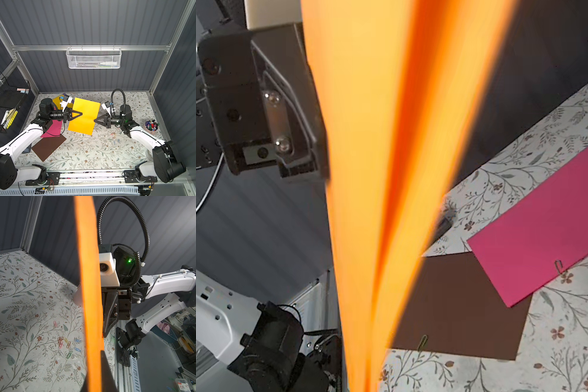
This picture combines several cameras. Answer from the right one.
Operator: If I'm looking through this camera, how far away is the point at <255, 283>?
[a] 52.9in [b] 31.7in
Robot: b
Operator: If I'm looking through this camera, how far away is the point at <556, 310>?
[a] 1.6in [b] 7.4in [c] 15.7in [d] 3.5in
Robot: c
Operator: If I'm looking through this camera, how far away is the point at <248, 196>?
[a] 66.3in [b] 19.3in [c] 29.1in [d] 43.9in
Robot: c
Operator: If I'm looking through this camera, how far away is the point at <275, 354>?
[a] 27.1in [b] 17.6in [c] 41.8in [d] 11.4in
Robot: b
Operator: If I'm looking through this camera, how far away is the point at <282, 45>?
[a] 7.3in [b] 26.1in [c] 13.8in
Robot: a
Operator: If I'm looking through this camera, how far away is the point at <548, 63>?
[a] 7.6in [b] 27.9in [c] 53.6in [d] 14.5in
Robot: b
